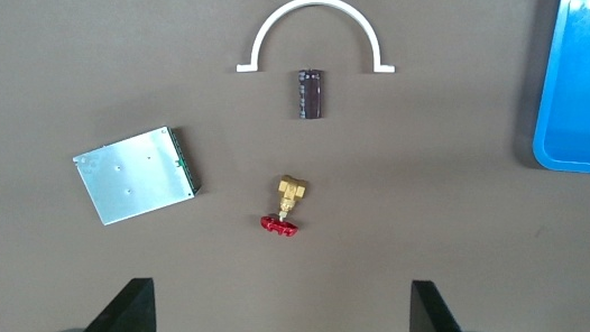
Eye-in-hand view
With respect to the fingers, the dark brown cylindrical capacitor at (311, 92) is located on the right.
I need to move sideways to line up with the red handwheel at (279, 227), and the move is three centimetres left.
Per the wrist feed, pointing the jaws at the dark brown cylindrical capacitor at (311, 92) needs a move up.
